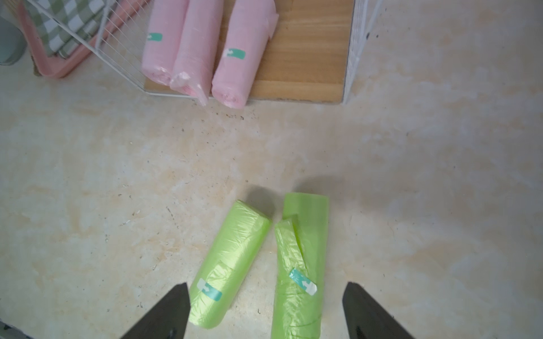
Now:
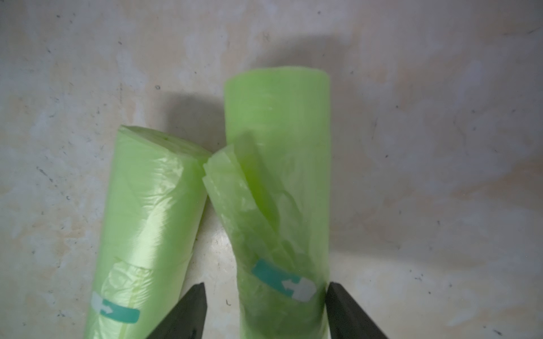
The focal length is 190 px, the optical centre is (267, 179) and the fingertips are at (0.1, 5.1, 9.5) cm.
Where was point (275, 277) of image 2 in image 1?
[299, 279]
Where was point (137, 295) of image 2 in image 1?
[225, 283]
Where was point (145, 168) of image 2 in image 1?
[246, 220]
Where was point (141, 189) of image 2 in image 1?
[242, 229]
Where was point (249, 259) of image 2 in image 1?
[290, 267]
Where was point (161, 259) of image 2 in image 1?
[241, 265]
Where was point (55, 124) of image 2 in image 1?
[186, 187]
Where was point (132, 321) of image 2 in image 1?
[217, 299]
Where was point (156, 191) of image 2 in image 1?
[248, 231]
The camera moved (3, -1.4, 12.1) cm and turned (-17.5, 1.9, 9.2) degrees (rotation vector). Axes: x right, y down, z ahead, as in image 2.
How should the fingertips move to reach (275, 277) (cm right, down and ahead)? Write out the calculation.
In image 1: (299, 279)
Lens distortion: small, but non-square pixels can throw off triangulation
Estimated depth: about 7.7 cm
Right of the camera: about 0.3 cm
Down from the camera: about 3.7 cm
Offset = (right, down, depth) - fingertips = (0.3, 3.7, 7.7) - (0.1, 5.1, 9.5) = (0.2, -1.4, -1.8) cm
If I closed now, would that point be between the fingertips? no
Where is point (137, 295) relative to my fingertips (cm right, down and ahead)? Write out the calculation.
In image 1: (225, 283)
Lens distortion: small
Corrected for the turn = (225, 283) rotated by (17.5, -1.9, -9.2) degrees = (234, 222)
Disparity in x = 234 - 137 = 97 px
Pixels from centre = 234 - 267 = -33 px
Depth = (focal length * move right - pixels from centre * move ahead) / disparity = (190 * 3 - (-33) * 12.1) / 97 = (570 - (-399.3)) / 97 = 969.3 / 97 = 10.0 cm
Right of the camera: about -6.8 cm
Down from the camera: about 5.6 cm
Offset = (right, down, depth) - fingertips = (-6.8, 5.6, 10.0) - (0.1, 5.1, 9.5) = (-6.9, 0.5, 0.5) cm
If I closed now, would that point be between the fingertips? no
